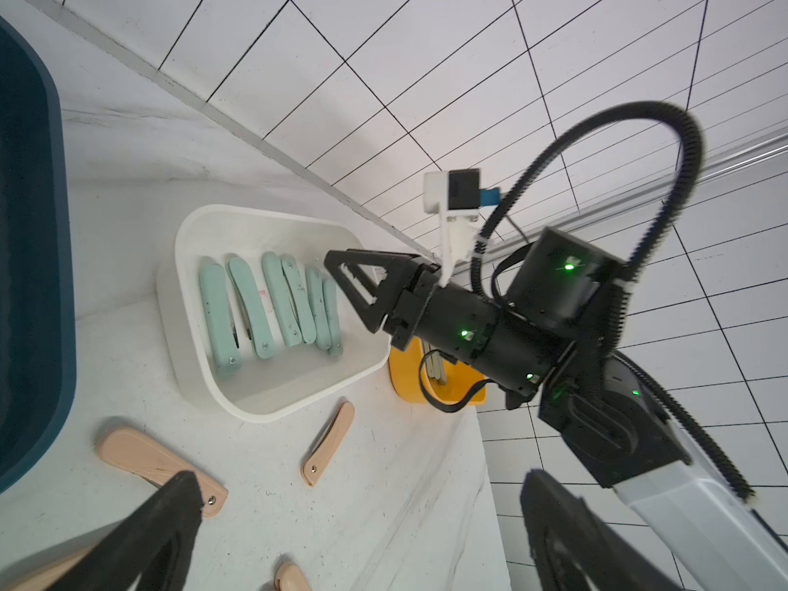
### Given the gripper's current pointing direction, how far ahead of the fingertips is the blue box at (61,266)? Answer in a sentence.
The blue box at (61,266) lies ahead of the gripper tips, along the gripper axis, by 98 mm.

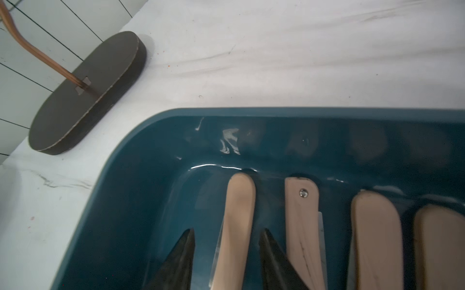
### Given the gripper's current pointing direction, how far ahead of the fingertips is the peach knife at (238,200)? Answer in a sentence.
The peach knife at (238,200) lies ahead of the gripper tips, along the gripper axis, by 28 mm.

